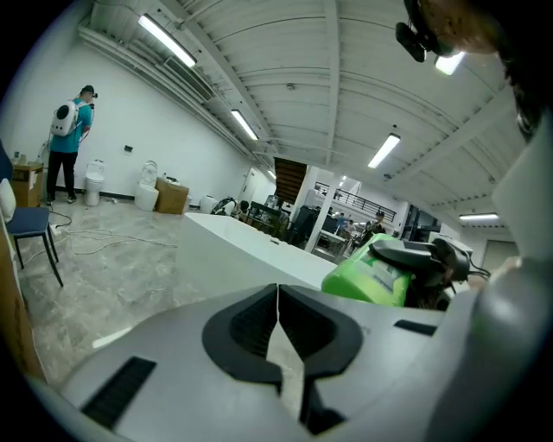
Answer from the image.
am i right that the spot at pixel (249, 187) is further from camera than the spot at pixel (205, 179)
(A) No
(B) Yes
Answer: (B) Yes
Depth reading at the spot at pixel (301, 168)?
(A) 4.7 metres
(B) 8.5 metres
Answer: (A) 4.7 metres
Let me check the distance from the spot at pixel (256, 191) to the spot at pixel (156, 260).
(A) 6.3 metres
(B) 1.5 metres
(C) 12.9 metres
(D) 3.1 metres
Answer: (A) 6.3 metres
Report the depth value at the spot at pixel (156, 260).
(A) 8.8 metres
(B) 1.0 metres
(C) 2.1 metres
(D) 4.3 metres
Answer: (B) 1.0 metres
I'm trying to figure out if the spot at pixel (262, 206) or the spot at pixel (256, 191) is closer to the camera. Which?
(A) the spot at pixel (256, 191)
(B) the spot at pixel (262, 206)
Answer: (B) the spot at pixel (262, 206)
What's the camera's distance to the spot at pixel (376, 138)?
(A) 5.4 metres
(B) 2.0 metres
(C) 8.9 metres
(D) 3.3 metres
Answer: (B) 2.0 metres
Not the pixel distance, the real one: how far is the spot at pixel (205, 179) from the spot at pixel (262, 206)?
(A) 1.0 metres
(B) 2.1 metres
(C) 1.5 metres
Answer: (B) 2.1 metres
